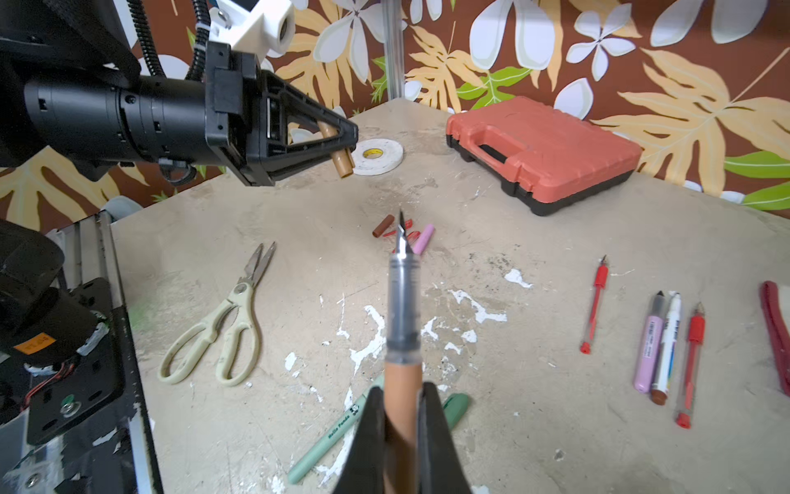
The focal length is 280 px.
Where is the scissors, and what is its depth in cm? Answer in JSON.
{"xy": [204, 330], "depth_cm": 32.6}
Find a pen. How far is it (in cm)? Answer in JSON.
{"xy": [659, 390], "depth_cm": 23.6}
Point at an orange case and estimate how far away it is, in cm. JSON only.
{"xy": [555, 158], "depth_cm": 40.5}
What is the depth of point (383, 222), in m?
0.414
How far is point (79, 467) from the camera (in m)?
0.243
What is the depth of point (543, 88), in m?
0.547
